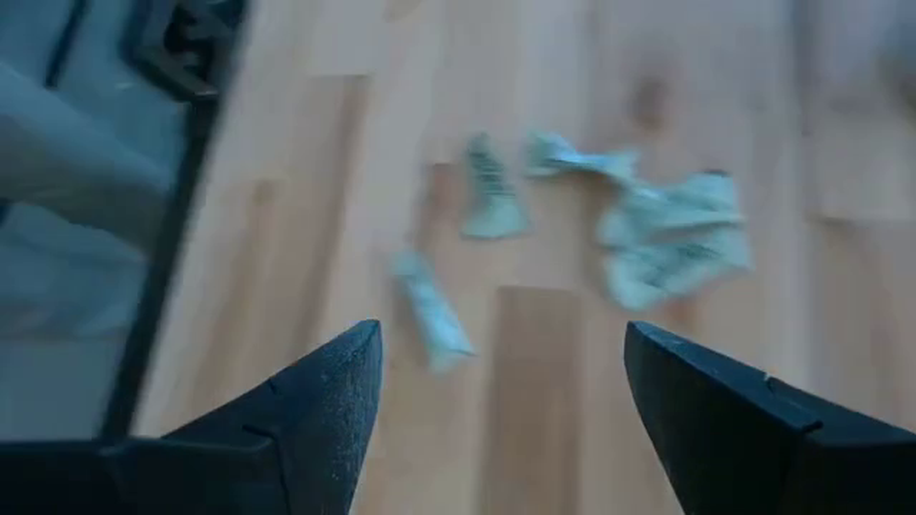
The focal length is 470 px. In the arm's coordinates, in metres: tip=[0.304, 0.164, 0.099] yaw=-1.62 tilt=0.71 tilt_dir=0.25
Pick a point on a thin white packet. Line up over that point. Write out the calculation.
Thin white packet: at (450, 349)
Spot straight below the gripper: (550, 371)
Offset right in the image ≈ -0.046 m
Offset up in the image ≈ 0.011 m
Image right, in the arm's axes = (cos(yaw), sin(yaw)) = (cos(-1.62), sin(-1.62)) = (-0.049, -0.999)
Image up, in the arm's axes = (-sin(yaw), cos(yaw)) = (0.999, -0.049)
Move = offset right × image right + offset up × image up = -0.046 × (-0.049, -0.999) + 0.011 × (0.999, -0.049) = (0.013, 0.045) m
Goal = tip + move = (0.304, 0.164) + (0.013, 0.045) = (0.317, 0.209) m
Distance to move = √(0.013² + 0.045²) = 0.047 m
Already lined up (within 0.02 m)? 0.047 ≥ 0.02, so no
